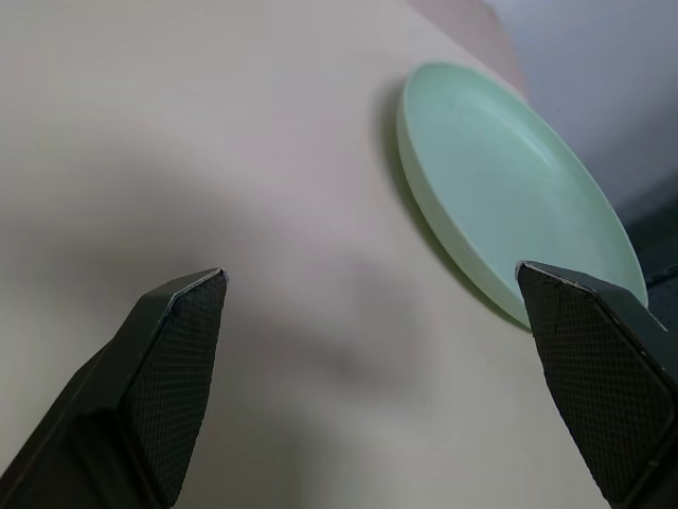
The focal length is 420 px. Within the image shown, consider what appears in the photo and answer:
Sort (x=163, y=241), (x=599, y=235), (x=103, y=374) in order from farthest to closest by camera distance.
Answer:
(x=599, y=235)
(x=163, y=241)
(x=103, y=374)

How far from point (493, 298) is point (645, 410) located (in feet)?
0.45

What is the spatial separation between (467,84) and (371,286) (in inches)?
7.74

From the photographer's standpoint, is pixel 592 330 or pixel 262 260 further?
pixel 262 260

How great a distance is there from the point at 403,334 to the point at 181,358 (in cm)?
9.9

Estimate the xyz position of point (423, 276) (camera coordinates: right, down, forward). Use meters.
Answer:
(0.039, 0.010, 0.182)

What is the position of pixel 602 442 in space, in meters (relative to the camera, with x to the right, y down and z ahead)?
(0.046, 0.032, 0.070)

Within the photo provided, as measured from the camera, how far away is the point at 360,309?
15.2cm

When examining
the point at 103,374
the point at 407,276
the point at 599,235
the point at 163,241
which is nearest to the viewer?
the point at 103,374

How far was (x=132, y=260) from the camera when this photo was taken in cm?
11.7

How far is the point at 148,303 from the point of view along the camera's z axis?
0.240ft

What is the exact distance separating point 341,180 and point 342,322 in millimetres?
70

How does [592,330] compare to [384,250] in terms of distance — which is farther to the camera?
[384,250]

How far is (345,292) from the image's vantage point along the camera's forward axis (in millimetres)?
153

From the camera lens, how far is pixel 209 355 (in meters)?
0.09

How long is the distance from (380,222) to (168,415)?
13.3 cm

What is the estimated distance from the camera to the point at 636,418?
0.205ft

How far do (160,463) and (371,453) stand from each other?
74mm

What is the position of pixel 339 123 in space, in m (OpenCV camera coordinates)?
(0.003, -0.065, 0.208)

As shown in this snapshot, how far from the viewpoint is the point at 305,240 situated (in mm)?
156

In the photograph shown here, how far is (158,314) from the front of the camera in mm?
70

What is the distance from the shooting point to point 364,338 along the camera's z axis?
0.15m
